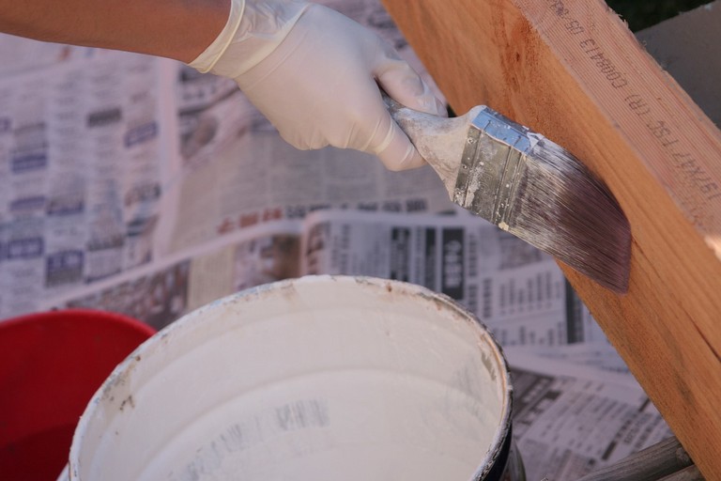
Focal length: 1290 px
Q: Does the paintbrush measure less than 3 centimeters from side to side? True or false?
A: False.
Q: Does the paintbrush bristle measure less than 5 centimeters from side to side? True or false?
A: False.
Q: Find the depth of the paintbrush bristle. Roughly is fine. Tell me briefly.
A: In camera coordinates, the paintbrush bristle has a depth of 90 centimeters.
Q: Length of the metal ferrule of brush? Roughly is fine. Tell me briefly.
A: The estimate for the length of the metal ferrule of brush is 8 centimeters.
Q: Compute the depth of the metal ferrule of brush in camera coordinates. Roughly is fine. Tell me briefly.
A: The distance from the camera to the metal ferrule of brush is 93 centimeters.
